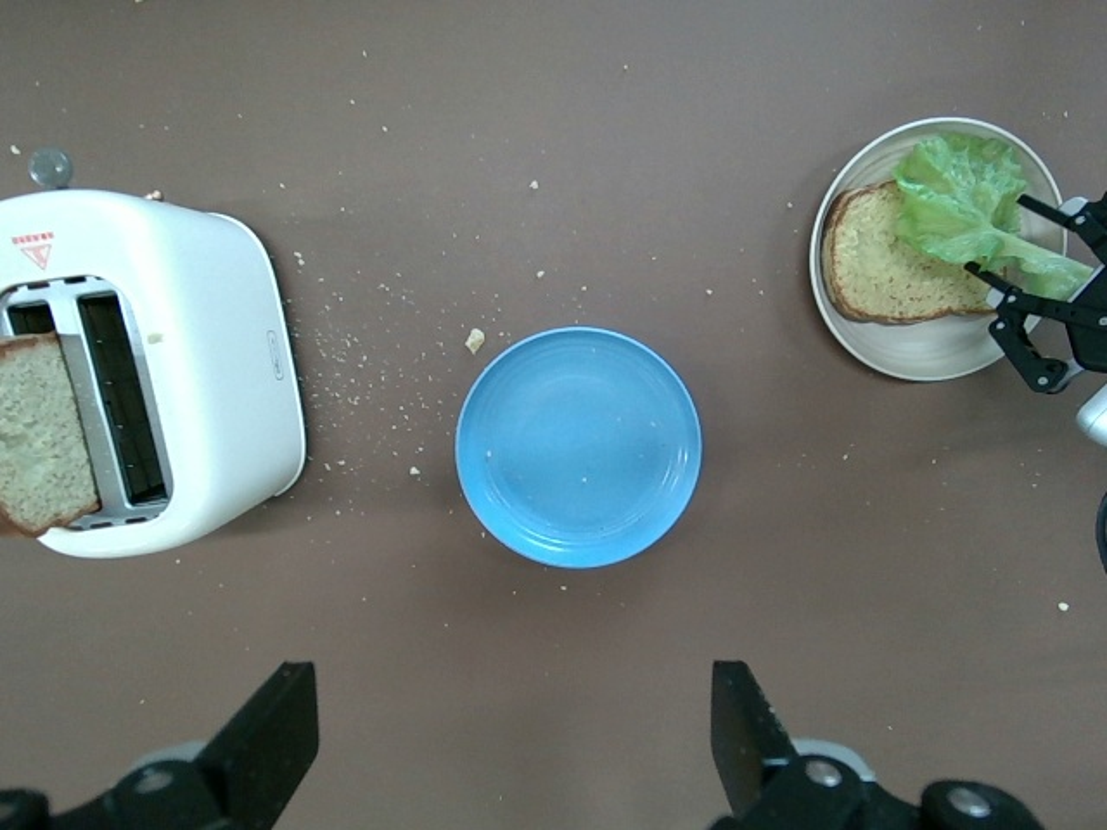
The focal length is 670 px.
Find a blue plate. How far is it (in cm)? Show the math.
Location: (582, 446)
Edge pixels: (455, 447), (701, 447)
Span in pixels = 701 - 455 = 246 px
True span ~ 19.8 cm
Depth = focal length * true span / span in pixels = 670 * 19.8 / 246 = 53.9 cm
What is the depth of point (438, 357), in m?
0.551
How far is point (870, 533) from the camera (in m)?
0.574
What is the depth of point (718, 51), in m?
0.512
